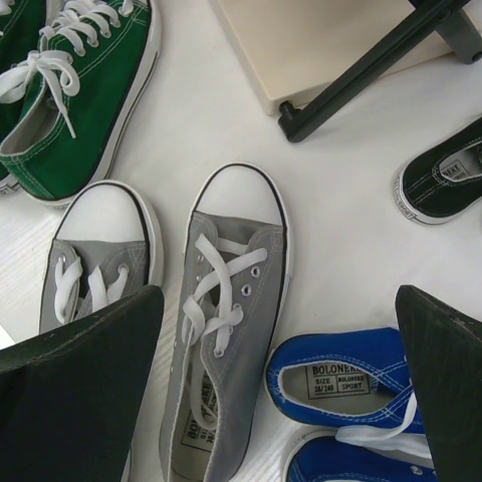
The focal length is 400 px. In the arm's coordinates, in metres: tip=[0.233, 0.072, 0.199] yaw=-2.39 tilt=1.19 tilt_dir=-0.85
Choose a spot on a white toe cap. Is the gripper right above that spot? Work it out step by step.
White toe cap: pixel (238, 191)
Where the gripper would land: (260, 333)
Error right in the image ≈ -0.021 m
Error up in the image ≈ 0.110 m
Image right, in the arm's axes = (cos(yaw), sin(yaw)) = (cos(-2.39), sin(-2.39)) = (-0.731, -0.683)
Image up, in the arm's axes = (-sin(yaw), cos(yaw)) = (0.683, -0.731)
Move = error right × image right + error up × image up = -0.021 × (-0.731, -0.683) + 0.110 × (0.683, -0.731) = (0.090, -0.066) m
Target = tip + move = (0.233, 0.072) + (0.090, -0.066) = (0.323, 0.006) m
Length of the move = √(0.090² + (-0.066)²) = 0.112 m
Lined up (within 0.02 m)? 0.112 ≥ 0.02, so no
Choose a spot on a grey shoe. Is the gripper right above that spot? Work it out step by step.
Grey shoe: pixel (238, 228)
Where the gripper would land: (260, 333)
Error right in the image ≈ -0.019 m
Error up in the image ≈ 0.078 m
Image right, in the arm's axes = (cos(yaw), sin(yaw)) = (cos(-2.39), sin(-2.39)) = (-0.731, -0.683)
Image up, in the arm's axes = (-sin(yaw), cos(yaw)) = (0.683, -0.731)
Move = error right × image right + error up × image up = -0.019 × (-0.731, -0.683) + 0.078 × (0.683, -0.731) = (0.067, -0.044) m
Target = tip + move = (0.233, 0.072) + (0.067, -0.044) = (0.300, 0.028) m
Length of the move = √(0.067² + (-0.044)²) = 0.080 m
Lined up (within 0.02 m)? 0.080 ≥ 0.02, so no
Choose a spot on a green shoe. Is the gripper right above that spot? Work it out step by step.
Green shoe: pixel (94, 59)
Where the gripper would land: (260, 333)
Error right in the image ≈ -0.145 m
Error up in the image ≈ 0.219 m
Image right, in the arm's axes = (cos(yaw), sin(yaw)) = (cos(-2.39), sin(-2.39)) = (-0.731, -0.683)
Image up, in the arm's axes = (-sin(yaw), cos(yaw)) = (0.683, -0.731)
Move = error right × image right + error up × image up = -0.145 × (-0.731, -0.683) + 0.219 × (0.683, -0.731) = (0.256, -0.061) m
Target = tip + move = (0.233, 0.072) + (0.256, -0.061) = (0.489, 0.011) m
Length of the move = √(0.256² + (-0.061)²) = 0.263 m
Lined up (within 0.02 m)? 0.263 ≥ 0.02, so no
